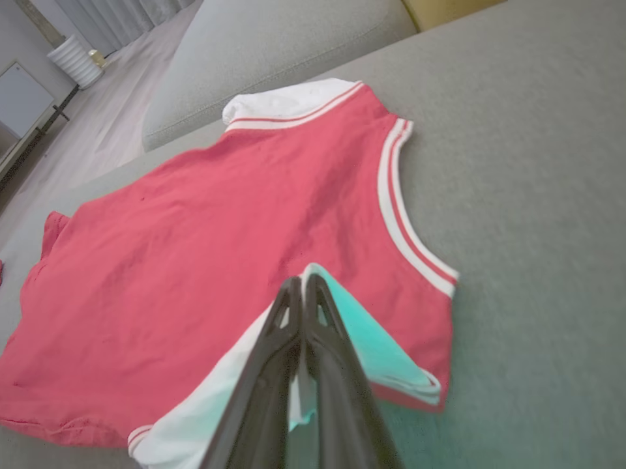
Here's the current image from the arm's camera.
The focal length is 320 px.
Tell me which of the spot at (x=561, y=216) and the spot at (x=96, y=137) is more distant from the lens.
the spot at (x=96, y=137)
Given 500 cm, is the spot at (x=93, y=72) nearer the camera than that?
yep
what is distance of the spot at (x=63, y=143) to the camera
roughly 220 cm
